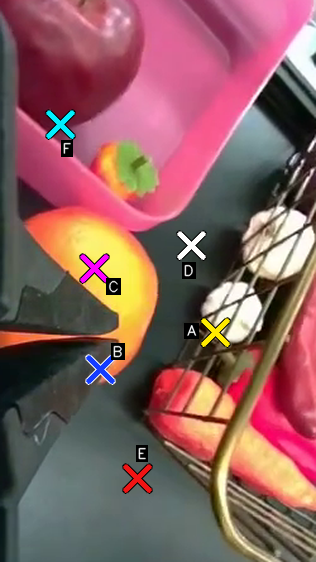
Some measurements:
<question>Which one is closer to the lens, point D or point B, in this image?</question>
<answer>point B</answer>
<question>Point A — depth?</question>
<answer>23.7 cm</answer>
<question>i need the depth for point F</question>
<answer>19.0 cm</answer>
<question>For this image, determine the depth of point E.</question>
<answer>22.0 cm</answer>
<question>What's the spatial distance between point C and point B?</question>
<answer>6.9 cm</answer>
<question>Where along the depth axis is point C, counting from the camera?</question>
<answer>15.5 cm</answer>
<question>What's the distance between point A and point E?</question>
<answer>9.1 cm</answer>
